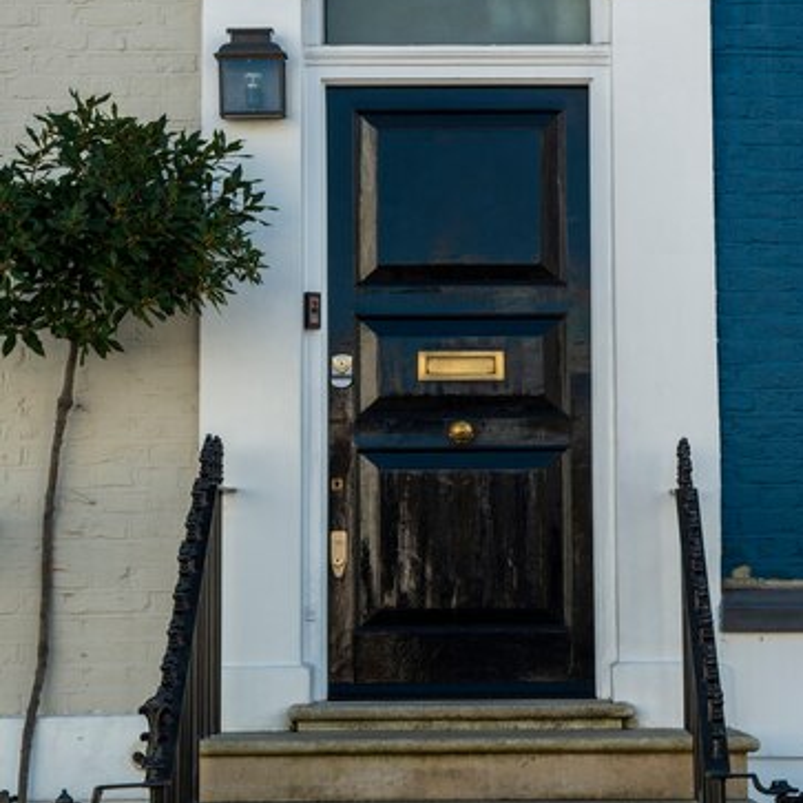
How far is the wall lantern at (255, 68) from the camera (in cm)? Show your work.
Opposite edges: (250, 28), (250, 120)
Physical span ≈ 28.5 cm
Span in pixels = 120 - 28 = 92 px
Focal length ≈ 2450 px
Depth = focal length * physical span / span in pixels = 2450 * 28.5 / 92 = 759.0 cm
